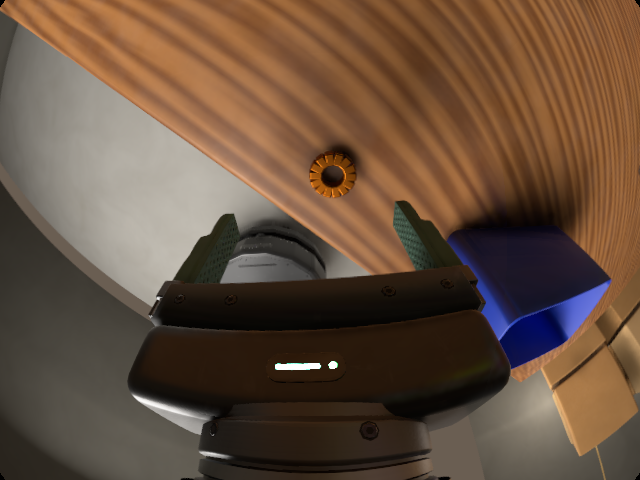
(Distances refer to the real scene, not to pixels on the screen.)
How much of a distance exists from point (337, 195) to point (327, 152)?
1.50 inches

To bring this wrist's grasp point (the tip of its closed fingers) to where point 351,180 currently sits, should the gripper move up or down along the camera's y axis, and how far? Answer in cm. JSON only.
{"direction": "up", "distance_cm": 3.5}

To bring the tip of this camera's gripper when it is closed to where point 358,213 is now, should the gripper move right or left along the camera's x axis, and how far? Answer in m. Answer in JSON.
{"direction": "right", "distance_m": 0.041}

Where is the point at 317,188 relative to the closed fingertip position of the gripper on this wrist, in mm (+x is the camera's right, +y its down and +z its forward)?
(2, -29, 36)

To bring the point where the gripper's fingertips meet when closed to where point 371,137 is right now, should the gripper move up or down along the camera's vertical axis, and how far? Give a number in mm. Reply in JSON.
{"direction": "up", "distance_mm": 72}

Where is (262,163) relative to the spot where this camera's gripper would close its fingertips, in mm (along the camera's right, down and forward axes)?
(-46, -52, 34)

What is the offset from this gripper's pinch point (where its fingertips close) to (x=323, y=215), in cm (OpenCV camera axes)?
(0.7, -0.9, 6.4)

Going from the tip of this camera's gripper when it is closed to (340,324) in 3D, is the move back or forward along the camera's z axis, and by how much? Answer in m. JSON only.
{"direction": "back", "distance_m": 0.100}

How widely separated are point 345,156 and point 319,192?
38mm

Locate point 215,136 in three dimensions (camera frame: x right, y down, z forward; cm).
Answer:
(-9.1, -9.0, 18.1)

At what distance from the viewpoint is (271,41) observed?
0.455 ft

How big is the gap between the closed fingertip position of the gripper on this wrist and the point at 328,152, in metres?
0.062

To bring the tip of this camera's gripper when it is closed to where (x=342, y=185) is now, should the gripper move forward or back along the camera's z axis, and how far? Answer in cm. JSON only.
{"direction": "forward", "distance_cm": 3.5}

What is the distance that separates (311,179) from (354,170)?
37 mm

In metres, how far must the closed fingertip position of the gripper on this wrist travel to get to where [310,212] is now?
0.063

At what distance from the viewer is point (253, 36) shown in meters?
0.135

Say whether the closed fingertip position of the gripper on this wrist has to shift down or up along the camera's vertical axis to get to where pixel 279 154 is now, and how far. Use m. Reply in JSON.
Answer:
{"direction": "up", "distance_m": 0.058}

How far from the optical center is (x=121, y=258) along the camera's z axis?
1.244m

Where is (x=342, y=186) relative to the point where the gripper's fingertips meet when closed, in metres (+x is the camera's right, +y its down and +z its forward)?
(0.023, -0.031, 0.035)

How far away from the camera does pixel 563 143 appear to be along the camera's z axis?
168 millimetres
